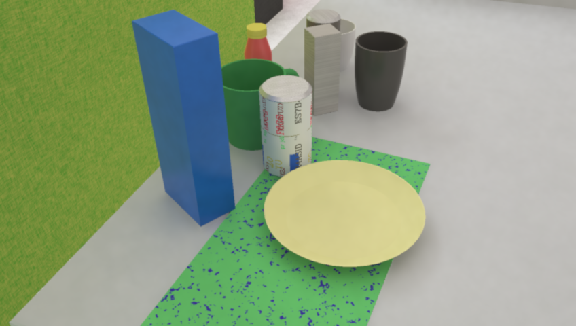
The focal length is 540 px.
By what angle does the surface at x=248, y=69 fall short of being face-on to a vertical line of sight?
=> 89 deg
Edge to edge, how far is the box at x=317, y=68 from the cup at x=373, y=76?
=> 3.0 centimeters
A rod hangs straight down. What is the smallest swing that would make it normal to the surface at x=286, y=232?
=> 29 deg
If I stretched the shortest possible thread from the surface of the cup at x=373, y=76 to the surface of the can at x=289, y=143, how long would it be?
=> 15.0 centimeters
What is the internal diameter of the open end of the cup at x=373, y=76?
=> 7.1 centimeters
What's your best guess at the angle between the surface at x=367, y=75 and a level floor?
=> 88 deg
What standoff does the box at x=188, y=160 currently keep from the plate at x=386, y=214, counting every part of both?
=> 3.9 centimeters
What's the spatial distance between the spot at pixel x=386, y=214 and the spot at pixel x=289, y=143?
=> 15.0 centimeters
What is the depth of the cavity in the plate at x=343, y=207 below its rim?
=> 1.6 centimeters
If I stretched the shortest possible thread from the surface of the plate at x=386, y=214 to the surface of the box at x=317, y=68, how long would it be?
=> 14.9 centimeters
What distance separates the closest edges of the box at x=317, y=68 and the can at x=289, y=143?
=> 10.2 centimeters
